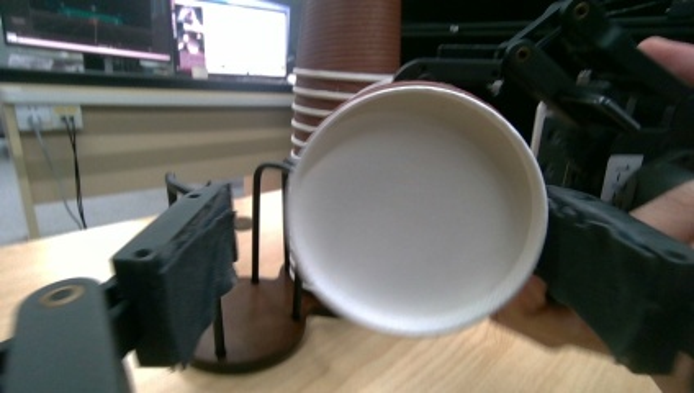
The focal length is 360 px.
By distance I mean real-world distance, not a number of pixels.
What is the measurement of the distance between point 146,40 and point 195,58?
23.2 centimetres

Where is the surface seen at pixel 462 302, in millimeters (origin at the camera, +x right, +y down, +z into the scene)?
(31, 29, 97)

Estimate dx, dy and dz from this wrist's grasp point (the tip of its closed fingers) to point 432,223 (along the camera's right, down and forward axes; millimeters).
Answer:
(15, 6, -9)

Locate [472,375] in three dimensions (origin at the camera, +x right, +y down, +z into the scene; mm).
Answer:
(94, 134, 264)

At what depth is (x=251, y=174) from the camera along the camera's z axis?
1.818 m

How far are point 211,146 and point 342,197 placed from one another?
1657mm

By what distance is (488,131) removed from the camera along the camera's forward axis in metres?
0.095

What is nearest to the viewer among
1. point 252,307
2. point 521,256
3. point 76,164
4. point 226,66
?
point 521,256

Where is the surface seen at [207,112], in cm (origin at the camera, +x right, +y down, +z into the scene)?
(-61.6, -37.2, 155.9)

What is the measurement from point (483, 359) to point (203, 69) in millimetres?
1958

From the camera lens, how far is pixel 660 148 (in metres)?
0.132

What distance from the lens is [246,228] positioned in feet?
1.541

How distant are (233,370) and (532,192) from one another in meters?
0.232

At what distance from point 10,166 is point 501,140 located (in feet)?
5.719

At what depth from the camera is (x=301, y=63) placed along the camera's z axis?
0.886 feet

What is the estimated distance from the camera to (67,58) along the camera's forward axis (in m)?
1.448

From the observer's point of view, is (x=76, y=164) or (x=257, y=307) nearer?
(x=257, y=307)

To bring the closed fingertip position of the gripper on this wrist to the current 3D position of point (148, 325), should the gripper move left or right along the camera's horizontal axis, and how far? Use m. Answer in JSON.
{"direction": "left", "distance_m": 0.046}

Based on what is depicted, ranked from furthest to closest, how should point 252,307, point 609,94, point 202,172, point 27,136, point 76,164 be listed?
point 202,172
point 76,164
point 27,136
point 252,307
point 609,94

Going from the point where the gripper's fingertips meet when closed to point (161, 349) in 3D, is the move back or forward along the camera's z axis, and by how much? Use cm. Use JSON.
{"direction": "back", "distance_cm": 4.5}

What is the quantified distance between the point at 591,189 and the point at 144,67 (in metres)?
1.943

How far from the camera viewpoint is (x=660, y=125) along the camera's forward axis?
132 millimetres

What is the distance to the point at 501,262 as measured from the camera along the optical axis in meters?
0.099

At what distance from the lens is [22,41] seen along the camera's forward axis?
134.8cm

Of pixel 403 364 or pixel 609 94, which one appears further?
pixel 403 364

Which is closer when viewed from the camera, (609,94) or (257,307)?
(609,94)

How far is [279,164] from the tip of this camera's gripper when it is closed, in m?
0.190
